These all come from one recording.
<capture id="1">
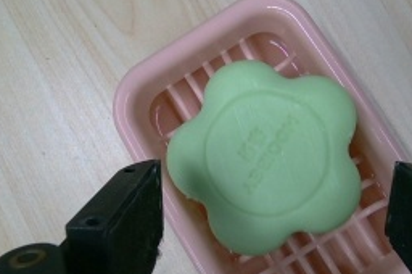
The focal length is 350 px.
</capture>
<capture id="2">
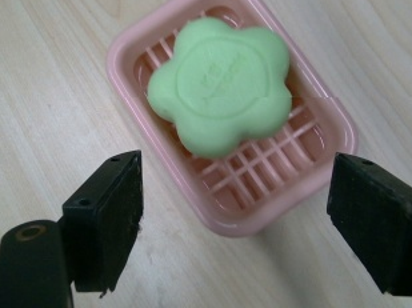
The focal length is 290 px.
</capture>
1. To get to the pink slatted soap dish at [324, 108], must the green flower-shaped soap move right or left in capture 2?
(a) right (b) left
(a) right
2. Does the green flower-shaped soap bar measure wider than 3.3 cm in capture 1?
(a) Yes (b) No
(a) Yes
